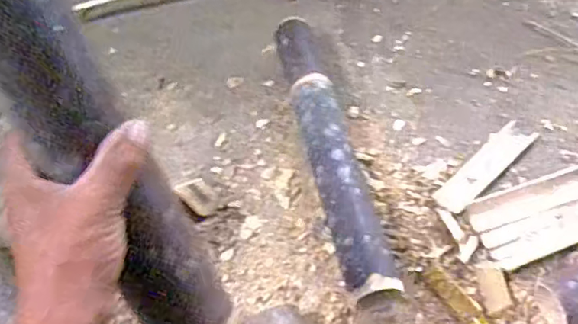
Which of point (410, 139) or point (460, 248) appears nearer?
point (460, 248)

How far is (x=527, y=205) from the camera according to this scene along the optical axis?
74.2cm

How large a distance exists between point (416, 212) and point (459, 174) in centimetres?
8.5

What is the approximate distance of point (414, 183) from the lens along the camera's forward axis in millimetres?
793

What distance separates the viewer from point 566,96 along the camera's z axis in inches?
33.50

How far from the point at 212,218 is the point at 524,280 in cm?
41.7

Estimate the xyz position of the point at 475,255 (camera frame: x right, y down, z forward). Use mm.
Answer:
(239, 120, 713)

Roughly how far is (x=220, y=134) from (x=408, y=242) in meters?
0.337

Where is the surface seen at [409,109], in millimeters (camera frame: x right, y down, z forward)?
(189, -82, 876)

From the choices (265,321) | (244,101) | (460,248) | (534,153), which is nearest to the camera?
(265,321)

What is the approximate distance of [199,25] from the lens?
3.508 ft

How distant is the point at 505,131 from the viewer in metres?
0.820

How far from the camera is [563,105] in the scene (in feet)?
2.757

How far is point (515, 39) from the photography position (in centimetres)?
93.4

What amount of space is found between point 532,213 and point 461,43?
1.113ft

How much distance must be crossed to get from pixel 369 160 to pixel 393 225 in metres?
0.107

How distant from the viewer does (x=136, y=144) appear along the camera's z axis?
0.365m

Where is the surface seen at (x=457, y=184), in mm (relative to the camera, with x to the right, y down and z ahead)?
(235, 32, 776)

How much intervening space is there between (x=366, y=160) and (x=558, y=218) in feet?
0.888

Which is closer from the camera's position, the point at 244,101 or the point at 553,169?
the point at 553,169

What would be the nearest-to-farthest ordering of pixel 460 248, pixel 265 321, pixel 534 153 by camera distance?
pixel 265 321 → pixel 460 248 → pixel 534 153

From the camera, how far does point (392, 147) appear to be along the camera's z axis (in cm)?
83.0

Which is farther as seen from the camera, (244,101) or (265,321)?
(244,101)
